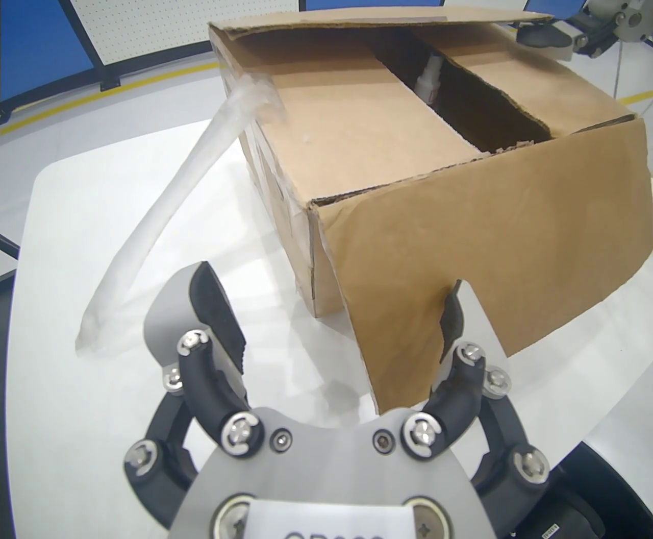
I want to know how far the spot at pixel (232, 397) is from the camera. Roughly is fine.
around 7 centimetres
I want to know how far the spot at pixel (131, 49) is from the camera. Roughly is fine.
around 145 centimetres
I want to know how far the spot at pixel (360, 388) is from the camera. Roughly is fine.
around 22 centimetres
